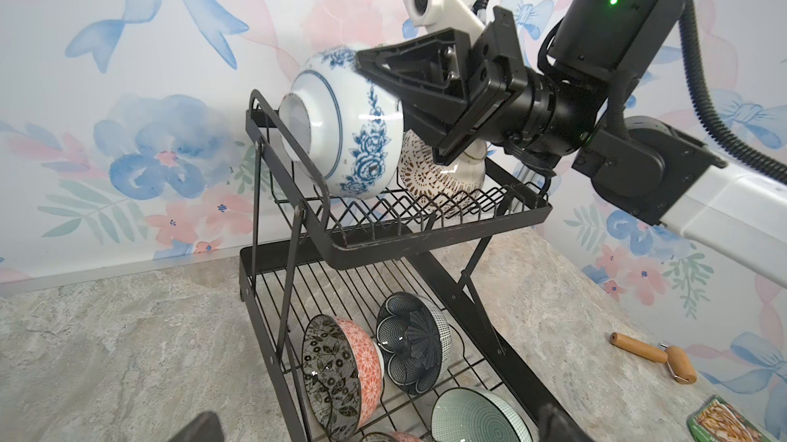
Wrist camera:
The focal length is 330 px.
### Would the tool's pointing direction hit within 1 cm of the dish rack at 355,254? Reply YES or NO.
NO

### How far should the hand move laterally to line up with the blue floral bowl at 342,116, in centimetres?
left 2.8 cm

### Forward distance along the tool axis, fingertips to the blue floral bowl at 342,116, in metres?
0.173 m

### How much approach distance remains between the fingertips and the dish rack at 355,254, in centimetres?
12.6 cm

